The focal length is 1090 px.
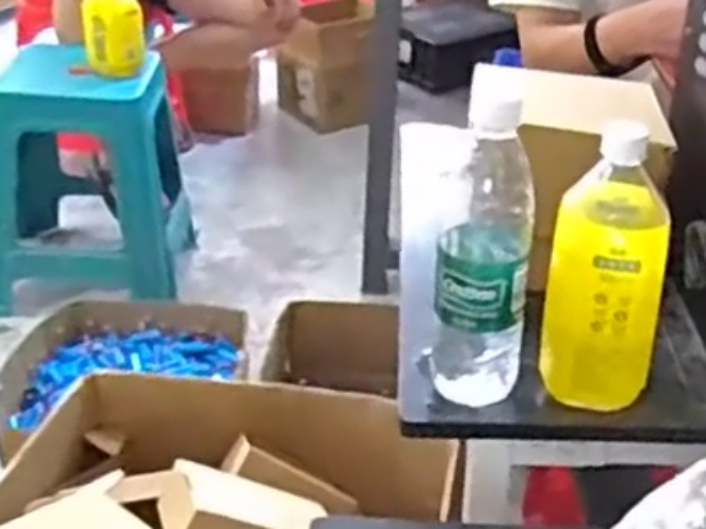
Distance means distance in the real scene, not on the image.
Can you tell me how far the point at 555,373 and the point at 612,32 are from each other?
0.607 meters

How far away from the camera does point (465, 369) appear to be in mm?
820

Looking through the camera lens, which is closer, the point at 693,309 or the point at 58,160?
the point at 693,309

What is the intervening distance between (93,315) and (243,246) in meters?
0.832

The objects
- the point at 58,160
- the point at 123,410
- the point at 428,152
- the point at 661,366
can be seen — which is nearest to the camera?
the point at 661,366

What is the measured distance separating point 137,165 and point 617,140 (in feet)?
5.137

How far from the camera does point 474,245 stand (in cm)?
78.6

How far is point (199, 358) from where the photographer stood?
1804 millimetres

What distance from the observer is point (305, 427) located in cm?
135.3

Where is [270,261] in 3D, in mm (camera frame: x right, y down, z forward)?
(-186, -6, 2566)

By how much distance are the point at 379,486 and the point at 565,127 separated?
59.2 cm

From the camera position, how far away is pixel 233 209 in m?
2.937

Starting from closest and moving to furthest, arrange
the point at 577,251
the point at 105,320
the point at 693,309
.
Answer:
the point at 577,251 < the point at 693,309 < the point at 105,320

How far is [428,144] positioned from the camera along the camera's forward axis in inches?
48.53

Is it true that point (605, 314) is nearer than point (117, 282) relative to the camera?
Yes

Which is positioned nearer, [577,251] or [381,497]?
[577,251]

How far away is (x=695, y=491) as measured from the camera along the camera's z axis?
61.5 cm

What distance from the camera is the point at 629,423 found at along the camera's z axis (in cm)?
79.4

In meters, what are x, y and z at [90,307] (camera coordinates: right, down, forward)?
(-0.424, 0.070, 1.847)

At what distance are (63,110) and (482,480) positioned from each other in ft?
5.333

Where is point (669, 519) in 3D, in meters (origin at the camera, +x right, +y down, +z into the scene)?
(0.182, 0.147, 0.610)

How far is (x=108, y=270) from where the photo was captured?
7.603 feet

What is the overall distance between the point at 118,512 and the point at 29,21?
184.8 cm
